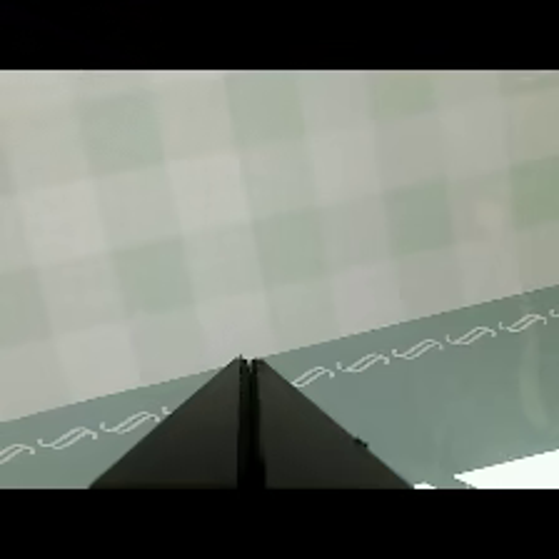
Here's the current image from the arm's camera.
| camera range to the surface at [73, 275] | 31.9 cm. |
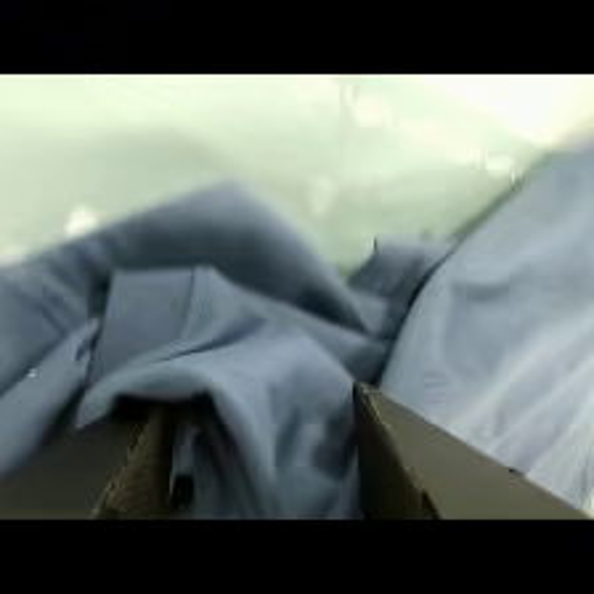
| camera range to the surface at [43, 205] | 17.6 cm. |
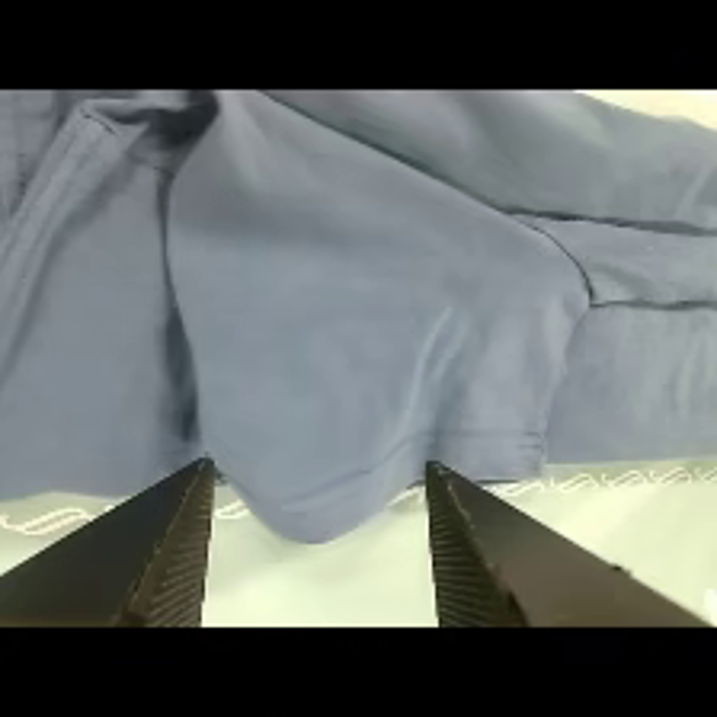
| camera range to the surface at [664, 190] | 37.5 cm. |
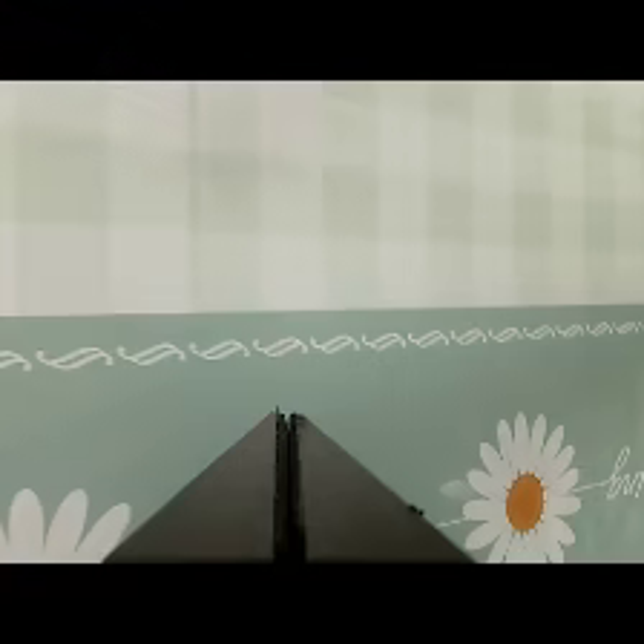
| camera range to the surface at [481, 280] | 43.3 cm. |
